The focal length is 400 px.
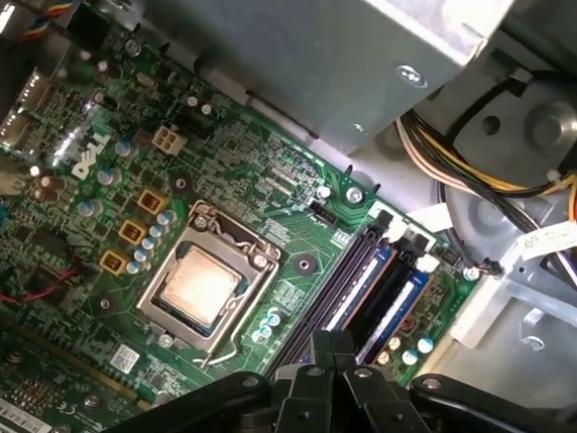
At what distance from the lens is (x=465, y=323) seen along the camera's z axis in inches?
8.29

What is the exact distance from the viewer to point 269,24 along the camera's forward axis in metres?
0.095

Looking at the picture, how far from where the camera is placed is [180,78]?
0.199 m

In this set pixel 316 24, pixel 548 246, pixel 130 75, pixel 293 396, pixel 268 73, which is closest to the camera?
pixel 316 24

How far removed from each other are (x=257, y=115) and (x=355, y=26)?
0.138 m

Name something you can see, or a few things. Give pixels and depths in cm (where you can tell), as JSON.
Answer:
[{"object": "motherboard", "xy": [278, 179], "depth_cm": 20.3}, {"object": "cables", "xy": [499, 179]}, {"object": "white latches", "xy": [426, 262], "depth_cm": 18.1}, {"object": "bare socket", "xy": [202, 285], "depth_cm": 20.1}]

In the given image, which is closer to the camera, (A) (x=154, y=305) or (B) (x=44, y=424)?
(B) (x=44, y=424)

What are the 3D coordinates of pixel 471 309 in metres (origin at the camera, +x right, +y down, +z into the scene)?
(0.099, 0.050, 0.210)

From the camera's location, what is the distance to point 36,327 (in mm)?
211

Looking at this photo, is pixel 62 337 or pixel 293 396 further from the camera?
pixel 62 337

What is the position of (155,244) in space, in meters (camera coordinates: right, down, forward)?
(-0.067, 0.014, 0.202)

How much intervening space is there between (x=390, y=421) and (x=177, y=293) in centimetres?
14.1

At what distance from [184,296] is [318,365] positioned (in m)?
0.101

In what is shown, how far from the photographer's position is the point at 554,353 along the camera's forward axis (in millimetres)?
221

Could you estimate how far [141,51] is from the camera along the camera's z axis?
0.201 m

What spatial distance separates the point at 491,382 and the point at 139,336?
198 mm

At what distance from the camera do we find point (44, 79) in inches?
7.90

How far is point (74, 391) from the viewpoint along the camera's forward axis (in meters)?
0.187
